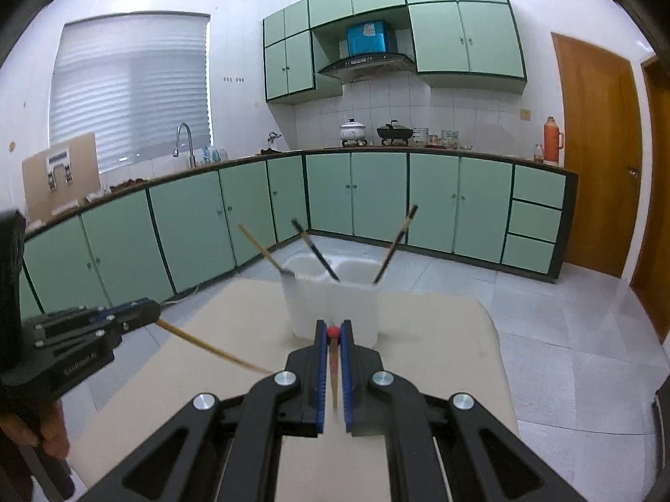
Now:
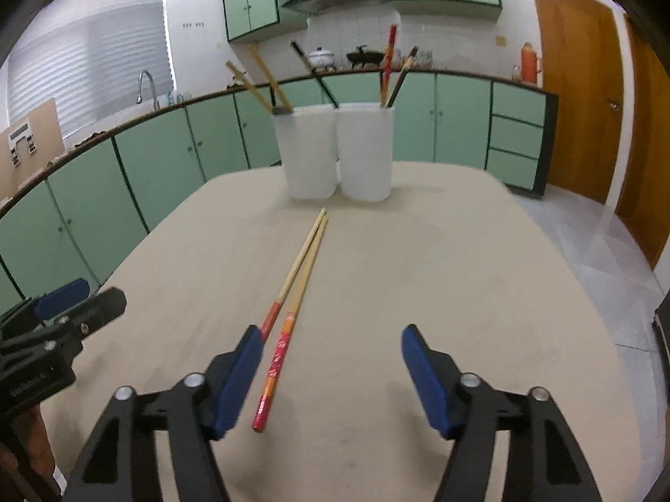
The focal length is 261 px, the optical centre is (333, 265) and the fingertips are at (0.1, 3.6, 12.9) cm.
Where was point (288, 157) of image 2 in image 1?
[291, 302]
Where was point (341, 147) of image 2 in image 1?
[335, 307]
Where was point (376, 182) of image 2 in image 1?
[365, 334]
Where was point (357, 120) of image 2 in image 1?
[350, 293]
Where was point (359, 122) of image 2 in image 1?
[351, 295]
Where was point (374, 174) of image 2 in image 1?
[363, 329]
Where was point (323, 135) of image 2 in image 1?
[321, 296]
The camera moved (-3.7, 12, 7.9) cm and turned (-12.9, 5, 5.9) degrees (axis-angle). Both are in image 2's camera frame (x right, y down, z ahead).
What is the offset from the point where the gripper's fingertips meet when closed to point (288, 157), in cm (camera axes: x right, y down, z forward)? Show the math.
Same point in image 1: (291, 302)
Lens distortion: too large to triangulate
Estimated depth ~ 31.3 cm
Right of the camera ~ -5.8 cm
Down from the camera ~ -14.0 cm
From the fingertips = (right, down, depth) - fingertips = (-5.8, -14.0, 31.3) - (0.1, 3.6, 12.9) = (-5.9, -17.6, 18.4) cm
Between the fingers? no
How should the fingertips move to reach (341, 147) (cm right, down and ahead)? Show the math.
Same point in image 1: (335, 307)
Lens distortion: too large to triangulate
Estimated depth ~ 29.5 cm
Right of the camera ~ 1.0 cm
Down from the camera ~ -14.4 cm
From the fingertips = (right, down, depth) - fingertips = (1.0, -14.4, 29.5) - (0.1, 3.6, 12.9) = (0.9, -18.0, 16.6) cm
Between the fingers? no
